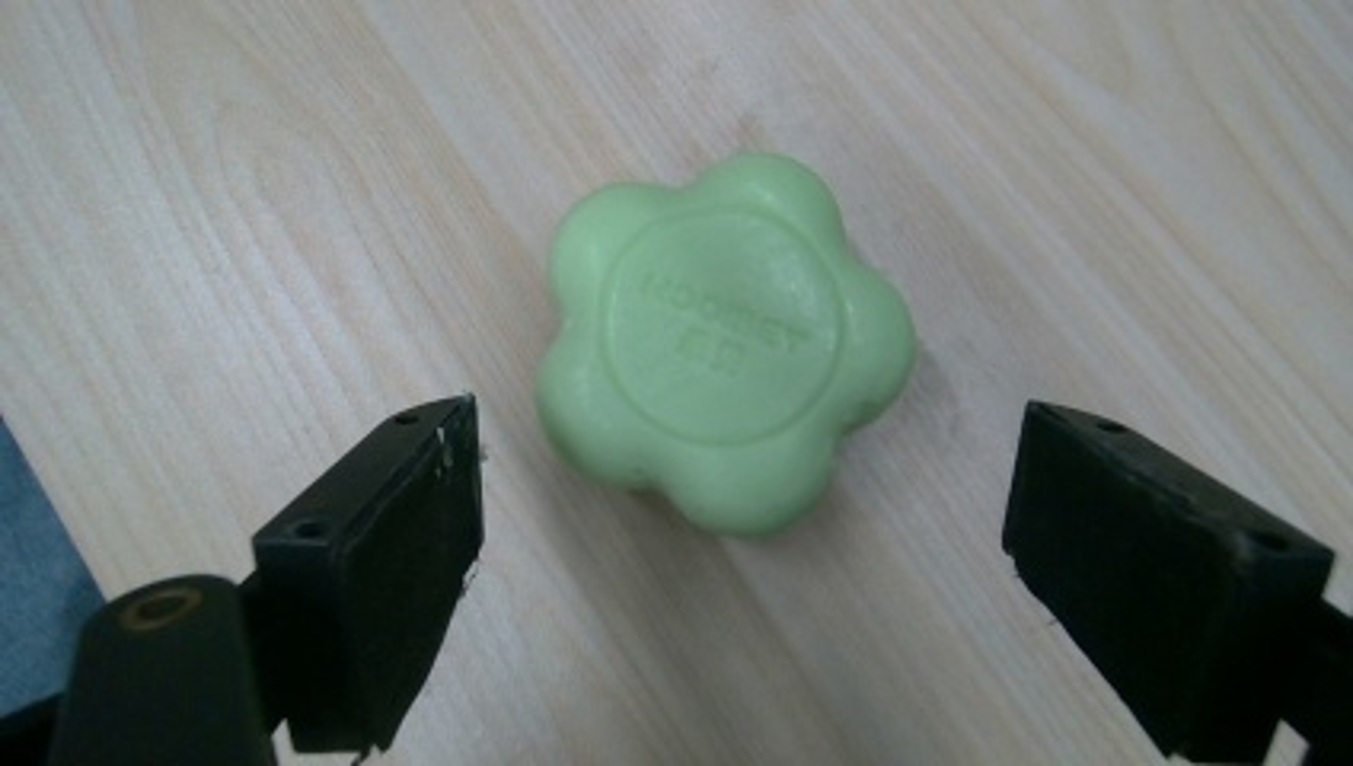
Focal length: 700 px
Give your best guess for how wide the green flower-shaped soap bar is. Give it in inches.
The green flower-shaped soap bar is approximately 2.3 inches in width.
